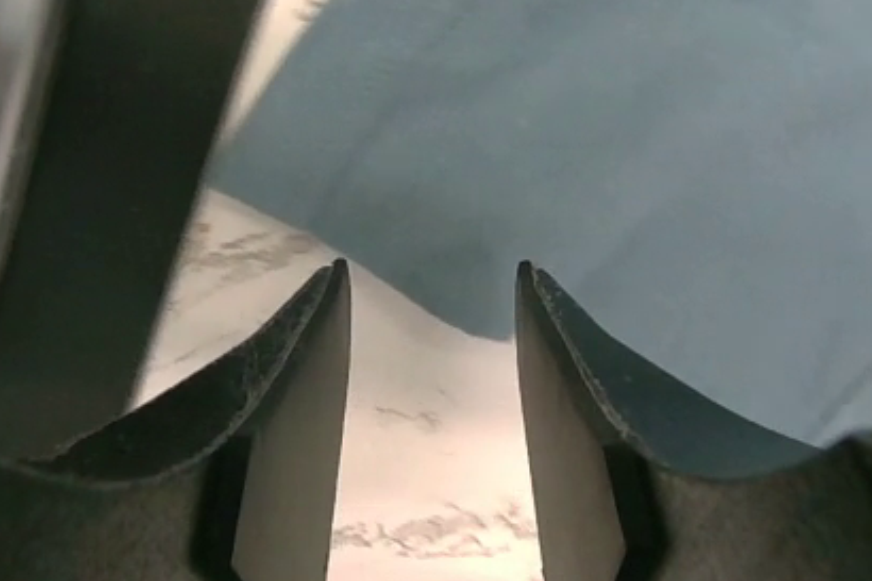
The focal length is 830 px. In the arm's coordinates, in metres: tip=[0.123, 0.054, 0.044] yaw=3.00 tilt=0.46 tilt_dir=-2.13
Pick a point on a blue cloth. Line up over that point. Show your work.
Blue cloth: pixel (730, 28)
Spot straight below the gripper: (393, 198)
Gap right in the image ≈ 0.076 m
Gap up in the image ≈ 0.035 m
Image right, in the arm's axes = (cos(yaw), sin(yaw)) = (cos(3.00), sin(3.00)) = (-0.990, 0.141)
Image up, in the arm's axes = (-sin(yaw), cos(yaw)) = (-0.141, -0.990)
Move = gap right × image right + gap up × image up = 0.076 × (-0.990, 0.141) + 0.035 × (-0.141, -0.990) = (-0.080, -0.024) m
Target = tip + move = (0.123, 0.054) + (-0.080, -0.024) = (0.043, 0.030) m
Distance to move = √((-0.080)² + (-0.024)²) = 0.084 m
Lined up already (within 0.02 m)? 0.084 ≥ 0.02, so no
